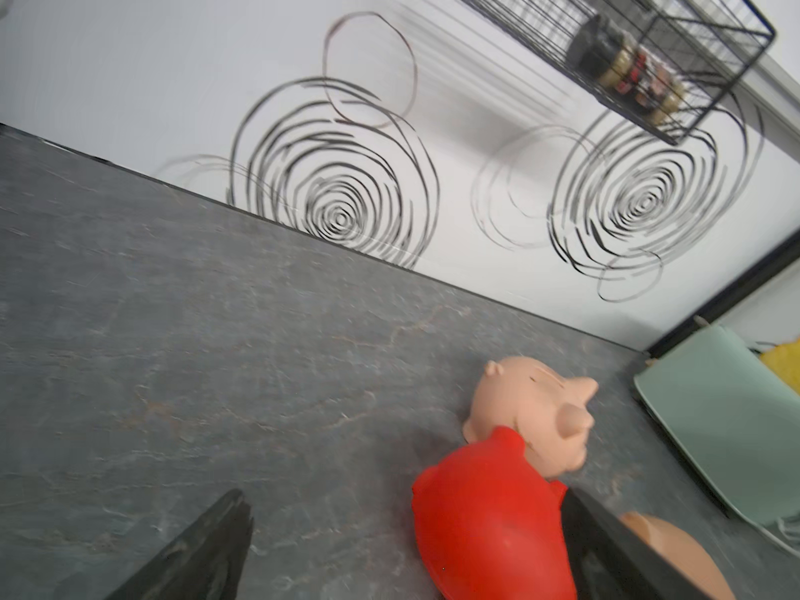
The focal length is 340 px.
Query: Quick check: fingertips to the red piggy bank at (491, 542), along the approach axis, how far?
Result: Estimated 6.0 cm.
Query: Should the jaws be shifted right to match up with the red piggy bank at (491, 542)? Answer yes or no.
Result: yes
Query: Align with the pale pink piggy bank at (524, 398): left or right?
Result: Right.
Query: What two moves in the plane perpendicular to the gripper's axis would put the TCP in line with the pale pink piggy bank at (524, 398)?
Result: Aligning the claw with the pale pink piggy bank at (524, 398) in the gripper's frame takes 11.4 cm right and 13.0 cm down.
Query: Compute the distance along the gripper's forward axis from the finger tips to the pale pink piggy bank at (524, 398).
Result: The pale pink piggy bank at (524, 398) is 18.2 cm ahead.
